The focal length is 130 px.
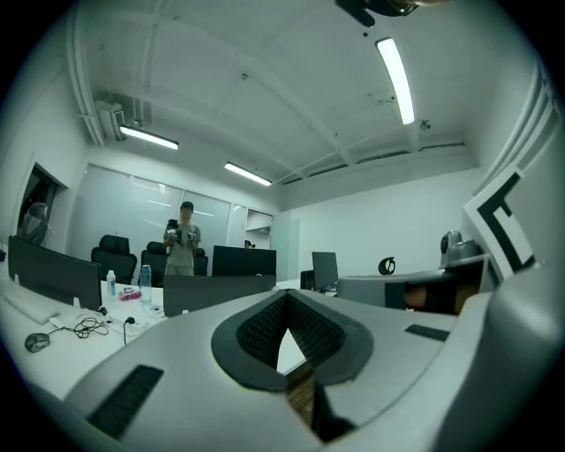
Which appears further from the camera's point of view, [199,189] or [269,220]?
[269,220]

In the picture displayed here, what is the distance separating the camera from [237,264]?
1.019 m

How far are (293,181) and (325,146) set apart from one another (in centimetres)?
175.3

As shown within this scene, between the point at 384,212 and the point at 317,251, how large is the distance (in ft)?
5.554

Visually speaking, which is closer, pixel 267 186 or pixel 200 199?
pixel 200 199

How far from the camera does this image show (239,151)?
314.3cm

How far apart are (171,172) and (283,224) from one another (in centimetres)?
299.9

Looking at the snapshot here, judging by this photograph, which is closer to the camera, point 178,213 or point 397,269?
point 397,269

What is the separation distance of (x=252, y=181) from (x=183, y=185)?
1847mm

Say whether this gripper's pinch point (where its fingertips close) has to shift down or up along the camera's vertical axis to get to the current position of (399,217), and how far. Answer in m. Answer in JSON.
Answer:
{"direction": "up", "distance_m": 0.178}

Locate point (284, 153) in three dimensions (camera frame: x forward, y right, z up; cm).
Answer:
(313.9, 0.0, 180.8)

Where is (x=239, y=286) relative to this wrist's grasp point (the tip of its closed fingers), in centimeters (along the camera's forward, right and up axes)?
(72.9, -31.6, -37.3)

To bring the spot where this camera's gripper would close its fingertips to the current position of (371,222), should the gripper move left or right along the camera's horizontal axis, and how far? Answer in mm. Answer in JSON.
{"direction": "right", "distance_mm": 1713}

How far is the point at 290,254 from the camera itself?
10.927 feet

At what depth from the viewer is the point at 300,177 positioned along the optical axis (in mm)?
4155

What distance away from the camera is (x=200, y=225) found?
2.614 meters

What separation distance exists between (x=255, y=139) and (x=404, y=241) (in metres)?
3.643

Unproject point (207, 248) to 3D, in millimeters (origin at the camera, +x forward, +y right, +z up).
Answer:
(2655, -1678, -530)

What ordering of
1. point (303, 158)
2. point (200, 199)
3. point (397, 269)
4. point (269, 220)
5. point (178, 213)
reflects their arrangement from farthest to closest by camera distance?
point (269, 220), point (303, 158), point (200, 199), point (178, 213), point (397, 269)

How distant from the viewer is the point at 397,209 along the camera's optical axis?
80.81 inches

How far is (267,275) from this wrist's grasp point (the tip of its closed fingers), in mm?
978

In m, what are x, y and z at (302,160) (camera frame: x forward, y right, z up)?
(3.353, 0.473, 1.724)

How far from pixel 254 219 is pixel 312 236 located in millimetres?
1660

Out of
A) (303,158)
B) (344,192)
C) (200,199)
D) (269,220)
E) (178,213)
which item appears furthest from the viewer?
(269,220)

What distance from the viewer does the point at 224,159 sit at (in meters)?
3.171

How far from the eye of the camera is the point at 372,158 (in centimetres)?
268.0

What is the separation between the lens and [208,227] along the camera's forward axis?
2.731 metres
